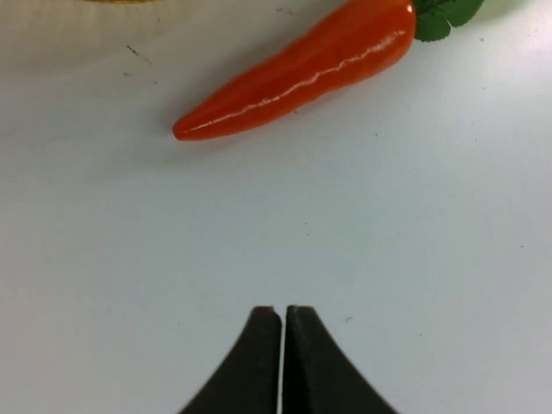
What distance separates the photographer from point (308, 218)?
0.289 meters

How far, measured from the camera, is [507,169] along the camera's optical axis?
1.102ft

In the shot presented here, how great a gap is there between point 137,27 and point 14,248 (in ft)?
0.414

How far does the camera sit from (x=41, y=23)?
10.23 inches

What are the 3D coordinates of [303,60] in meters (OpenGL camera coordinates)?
(0.014, 0.075, -0.272)

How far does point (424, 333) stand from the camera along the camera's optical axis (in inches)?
11.82

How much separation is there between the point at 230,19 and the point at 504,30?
18.7cm

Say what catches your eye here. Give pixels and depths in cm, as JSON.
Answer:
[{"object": "carrot", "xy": [299, 82], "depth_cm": 27.0}]

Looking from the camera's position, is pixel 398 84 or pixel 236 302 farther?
pixel 398 84

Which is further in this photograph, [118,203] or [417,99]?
[417,99]

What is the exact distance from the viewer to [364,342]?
28.8 centimetres

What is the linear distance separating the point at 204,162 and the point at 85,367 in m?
0.114

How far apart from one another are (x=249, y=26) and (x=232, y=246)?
12.3 centimetres

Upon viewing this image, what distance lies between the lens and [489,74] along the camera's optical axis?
34.3 cm

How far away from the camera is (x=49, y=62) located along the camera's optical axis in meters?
0.258

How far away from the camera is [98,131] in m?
0.260

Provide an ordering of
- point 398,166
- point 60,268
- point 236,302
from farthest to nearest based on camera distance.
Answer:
1. point 398,166
2. point 236,302
3. point 60,268

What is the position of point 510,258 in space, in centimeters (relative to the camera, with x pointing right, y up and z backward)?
(14.4, -3.2, -32.7)
